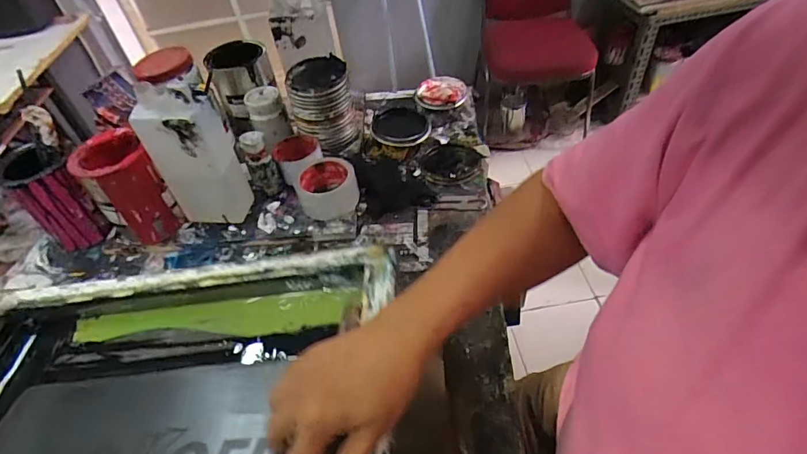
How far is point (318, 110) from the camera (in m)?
0.749
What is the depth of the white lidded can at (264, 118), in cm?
80.5
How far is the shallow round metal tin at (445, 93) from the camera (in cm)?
92.6
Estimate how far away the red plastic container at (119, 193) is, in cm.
68.7
